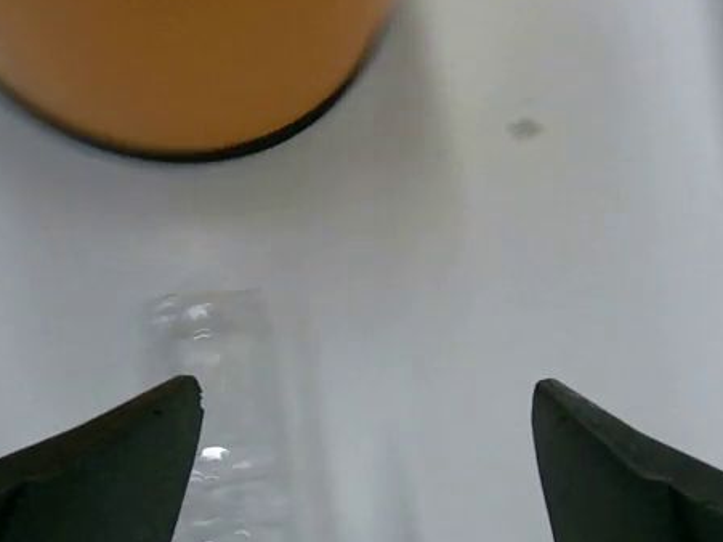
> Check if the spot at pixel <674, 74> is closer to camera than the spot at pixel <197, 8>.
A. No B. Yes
A
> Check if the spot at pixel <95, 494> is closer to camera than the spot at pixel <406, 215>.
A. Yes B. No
A
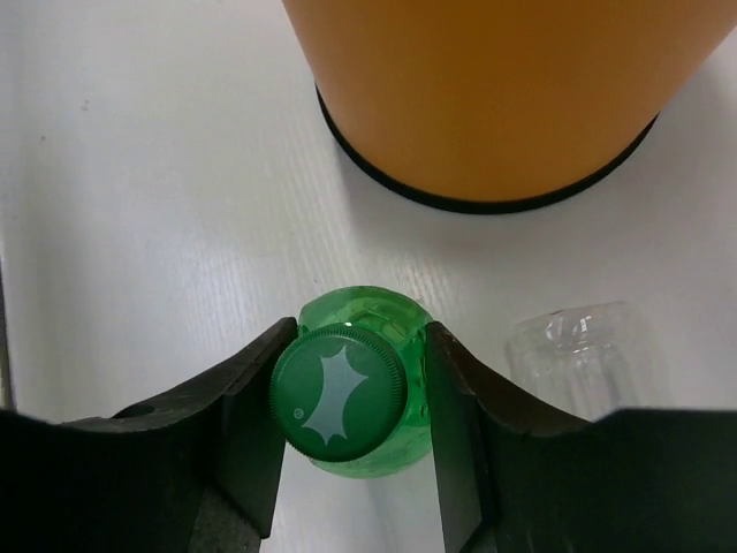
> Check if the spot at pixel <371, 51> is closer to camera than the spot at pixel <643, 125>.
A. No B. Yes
B
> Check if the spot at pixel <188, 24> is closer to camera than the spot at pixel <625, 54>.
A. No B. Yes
A
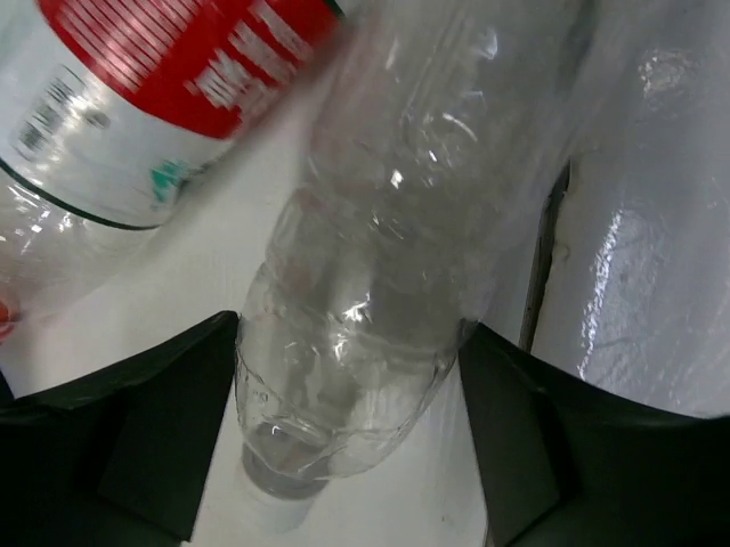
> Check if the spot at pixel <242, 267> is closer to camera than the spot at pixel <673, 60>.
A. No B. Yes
A
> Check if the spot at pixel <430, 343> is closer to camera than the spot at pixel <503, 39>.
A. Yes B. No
B
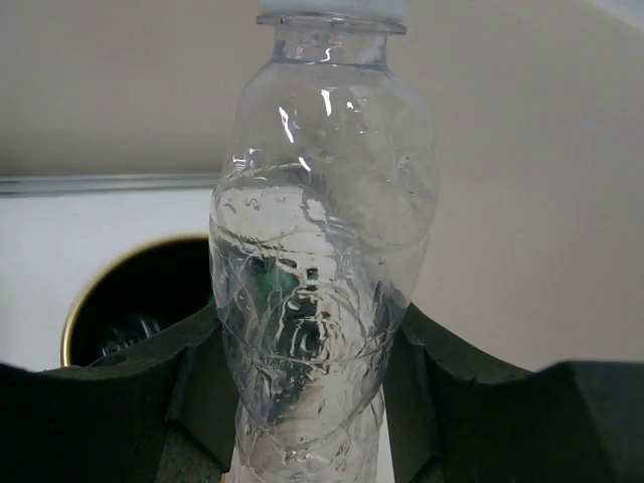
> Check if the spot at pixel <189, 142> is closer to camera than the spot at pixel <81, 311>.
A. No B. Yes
A
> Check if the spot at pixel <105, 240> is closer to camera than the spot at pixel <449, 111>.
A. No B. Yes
A
